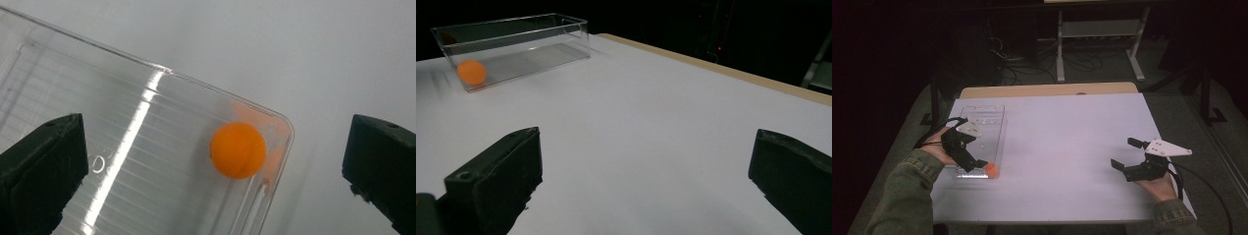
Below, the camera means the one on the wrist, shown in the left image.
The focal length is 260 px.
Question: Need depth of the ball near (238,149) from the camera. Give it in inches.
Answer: I'd say 6.9 inches.

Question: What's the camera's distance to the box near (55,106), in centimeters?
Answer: About 24.4 centimeters.

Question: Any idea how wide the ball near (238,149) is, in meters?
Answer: I'd estimate 0.039 meters.

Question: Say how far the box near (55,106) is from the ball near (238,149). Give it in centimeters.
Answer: Close to 17.5 centimeters.

